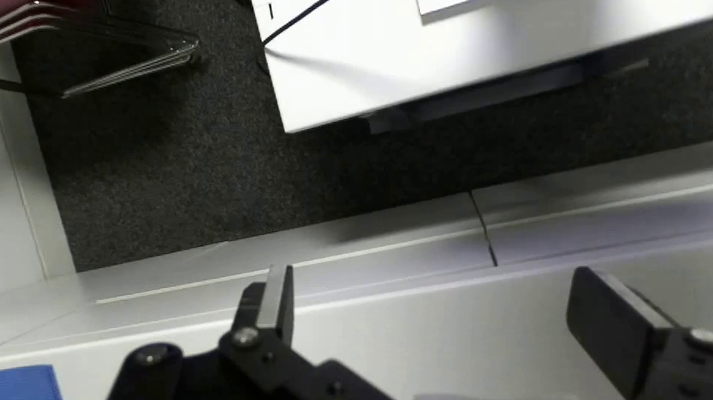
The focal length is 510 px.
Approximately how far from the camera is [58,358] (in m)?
0.501

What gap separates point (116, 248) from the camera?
5.134ft

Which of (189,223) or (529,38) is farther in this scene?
(189,223)

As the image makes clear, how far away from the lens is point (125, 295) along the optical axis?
0.727m

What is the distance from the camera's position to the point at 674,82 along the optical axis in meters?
1.216

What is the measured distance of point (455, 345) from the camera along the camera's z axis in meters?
0.418

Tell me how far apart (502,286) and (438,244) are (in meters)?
0.184

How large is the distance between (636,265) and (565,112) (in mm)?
961

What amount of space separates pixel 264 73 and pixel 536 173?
0.764 meters

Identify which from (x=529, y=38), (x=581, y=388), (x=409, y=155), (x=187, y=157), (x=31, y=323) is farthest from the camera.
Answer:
(x=187, y=157)

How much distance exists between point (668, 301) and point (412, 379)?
20.2 centimetres

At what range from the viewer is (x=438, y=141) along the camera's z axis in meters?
1.330

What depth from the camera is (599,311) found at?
0.146 m

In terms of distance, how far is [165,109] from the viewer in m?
1.483

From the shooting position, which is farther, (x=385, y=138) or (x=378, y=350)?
(x=385, y=138)

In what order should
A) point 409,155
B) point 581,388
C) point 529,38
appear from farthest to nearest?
point 409,155 → point 529,38 → point 581,388

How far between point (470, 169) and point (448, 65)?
808 millimetres

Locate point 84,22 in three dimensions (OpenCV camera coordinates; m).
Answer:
(-0.562, -0.366, 1.036)

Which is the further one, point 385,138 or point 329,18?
point 385,138

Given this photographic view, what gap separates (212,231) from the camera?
4.884ft

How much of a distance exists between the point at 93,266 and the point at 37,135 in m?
0.454

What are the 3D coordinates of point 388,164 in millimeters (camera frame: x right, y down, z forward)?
(84, -93, 1362)

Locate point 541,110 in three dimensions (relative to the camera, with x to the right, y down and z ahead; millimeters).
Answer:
(448, -218, 1275)
